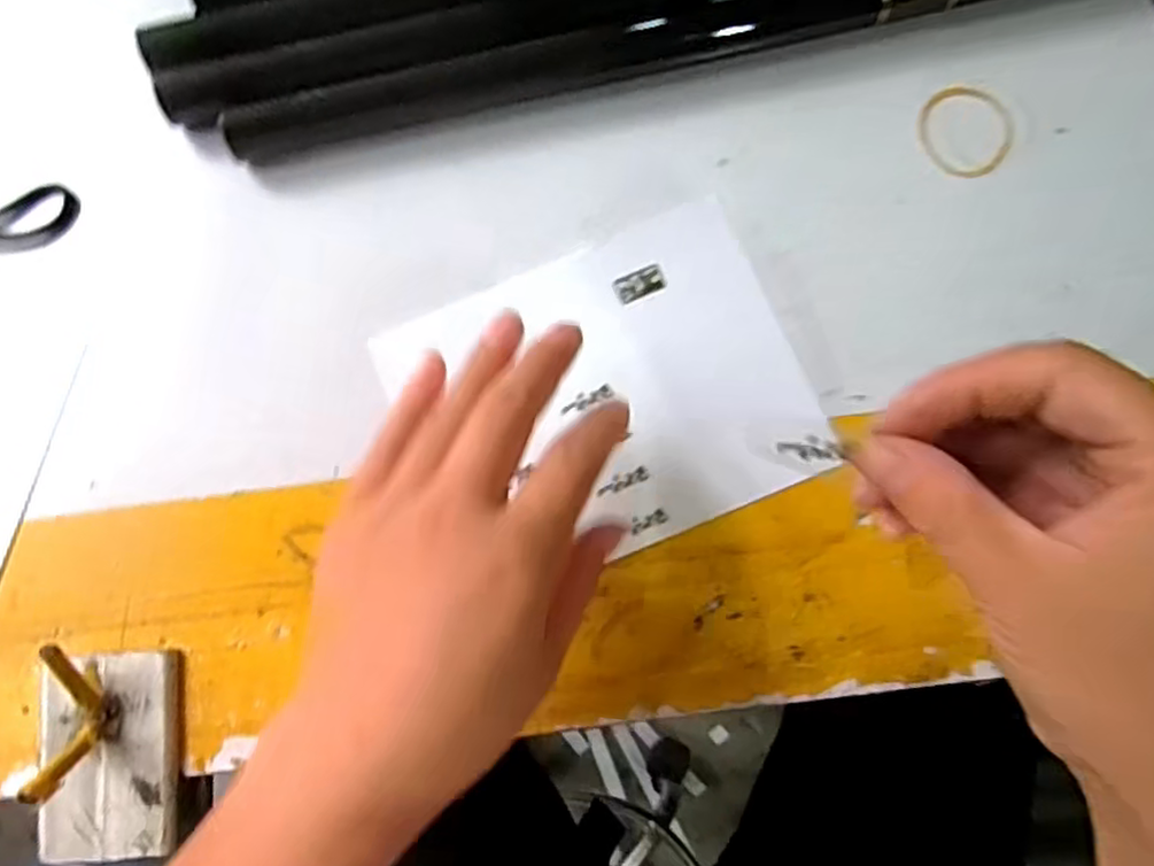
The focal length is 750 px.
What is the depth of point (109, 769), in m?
0.265
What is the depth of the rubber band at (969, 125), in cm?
32.4
